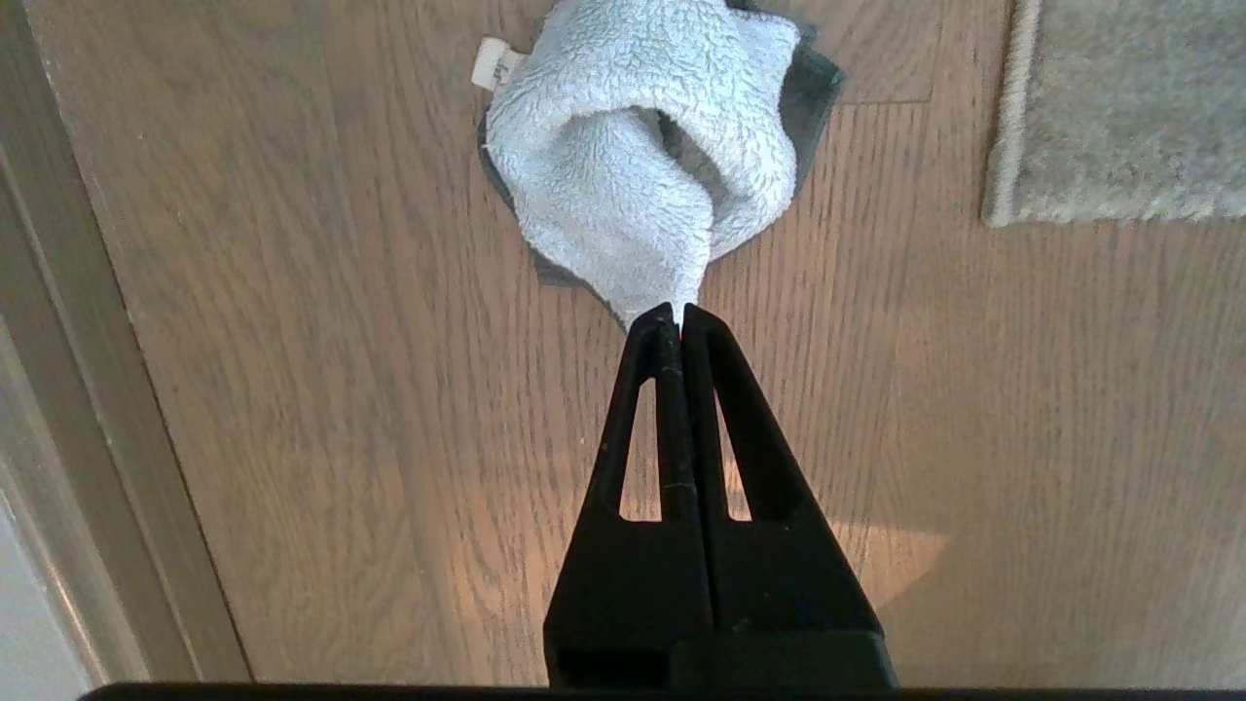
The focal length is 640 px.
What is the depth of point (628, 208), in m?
0.21
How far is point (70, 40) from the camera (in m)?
0.25
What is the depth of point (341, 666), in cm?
38.6
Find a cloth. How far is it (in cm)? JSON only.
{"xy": [632, 146], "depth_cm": 20.2}
